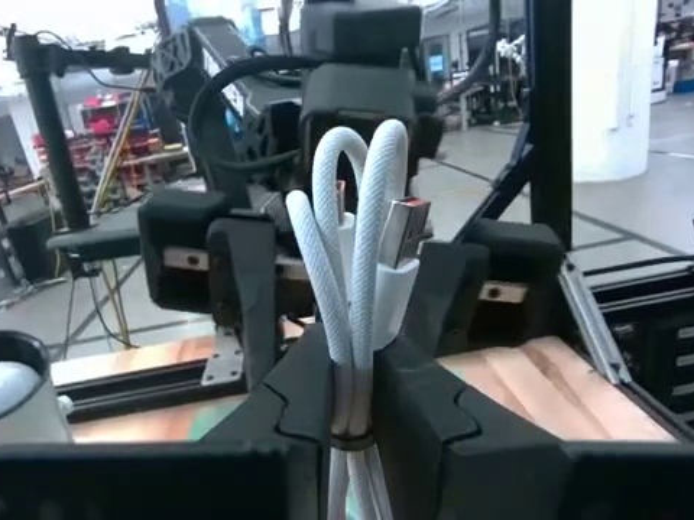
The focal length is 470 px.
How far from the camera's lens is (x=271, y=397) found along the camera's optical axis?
6.9 cm

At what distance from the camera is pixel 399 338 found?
0.099 metres

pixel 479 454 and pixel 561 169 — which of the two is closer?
pixel 479 454

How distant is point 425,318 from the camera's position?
6.86 inches

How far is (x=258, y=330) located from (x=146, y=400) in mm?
442

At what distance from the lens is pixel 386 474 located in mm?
91

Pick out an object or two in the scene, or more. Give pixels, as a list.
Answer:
- white coiled cable (357,247)

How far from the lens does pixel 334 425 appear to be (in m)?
0.093

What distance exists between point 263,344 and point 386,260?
0.084 metres

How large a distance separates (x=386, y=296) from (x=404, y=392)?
22 mm

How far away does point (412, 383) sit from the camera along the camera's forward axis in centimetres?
7.8

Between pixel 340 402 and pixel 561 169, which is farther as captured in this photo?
pixel 561 169

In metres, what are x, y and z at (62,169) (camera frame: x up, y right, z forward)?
(0.197, -0.618, 0.967)

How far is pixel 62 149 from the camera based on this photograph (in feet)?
3.132

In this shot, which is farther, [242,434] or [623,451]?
[242,434]

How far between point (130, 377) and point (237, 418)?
59.3 centimetres

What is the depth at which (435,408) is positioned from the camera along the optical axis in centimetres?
6.9

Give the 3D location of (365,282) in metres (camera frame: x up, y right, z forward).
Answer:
(-0.004, 0.003, 0.090)
